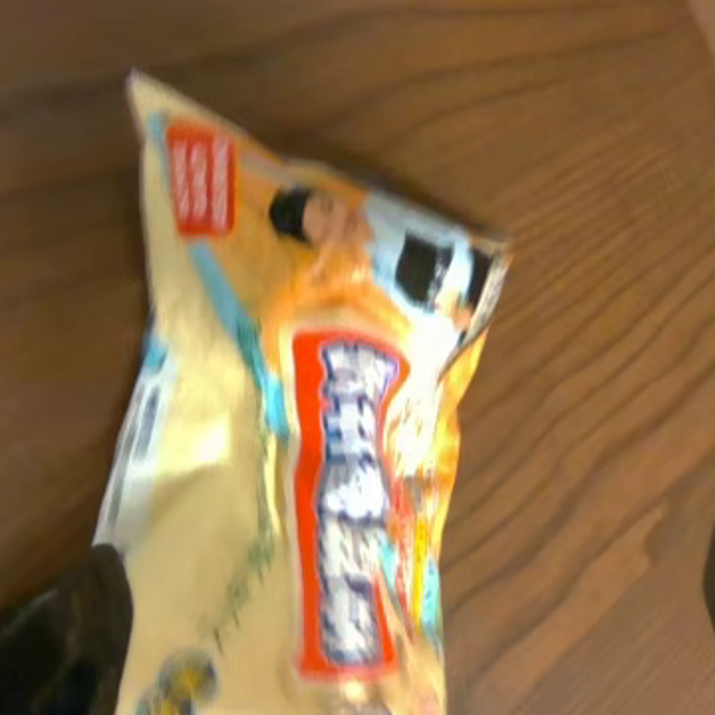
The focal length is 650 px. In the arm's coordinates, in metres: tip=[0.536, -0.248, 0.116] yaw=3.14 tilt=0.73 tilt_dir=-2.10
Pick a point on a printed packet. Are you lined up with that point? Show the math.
Printed packet: at (324, 288)
Spot straight below the gripper: (246, 530)
Error right in the picture ≈ 0.012 m
Error up in the picture ≈ 0.071 m
Picture right, in the arm's axes = (cos(yaw), sin(yaw)) = (cos(3.14), sin(3.14)) = (-1.000, 0.002)
Picture up, in the arm's axes = (-sin(yaw), cos(yaw)) = (-0.002, -1.000)
Move = error right × picture right + error up × picture up = 0.012 × (-1.000, 0.002) + 0.071 × (-0.002, -1.000) = (-0.012, -0.071) m
Goal = tip + move = (0.536, -0.248) + (-0.012, -0.071) = (0.524, -0.319) m
Length of the move = √((-0.012)² + (-0.071)²) = 0.072 m
Lined up (within 0.02 m)? 0.072 ≥ 0.02, so no
